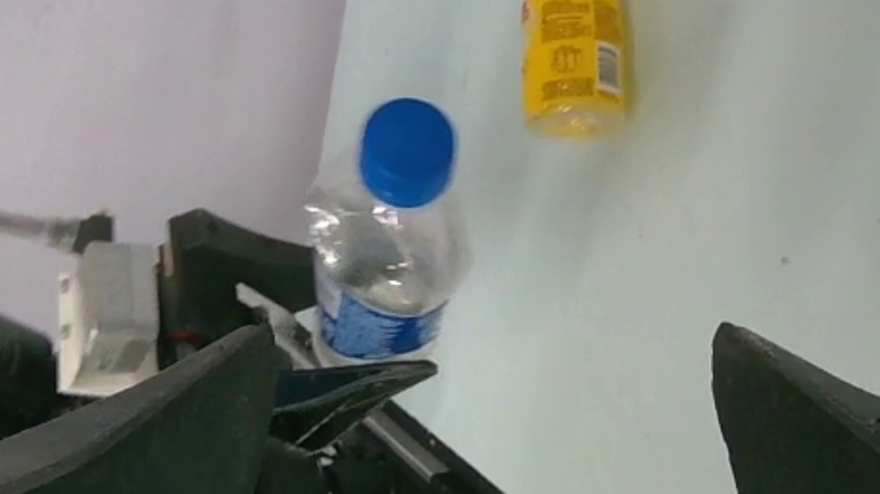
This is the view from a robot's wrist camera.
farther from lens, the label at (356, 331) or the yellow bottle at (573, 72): The yellow bottle
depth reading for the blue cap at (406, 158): 225 mm
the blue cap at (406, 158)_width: 28 mm
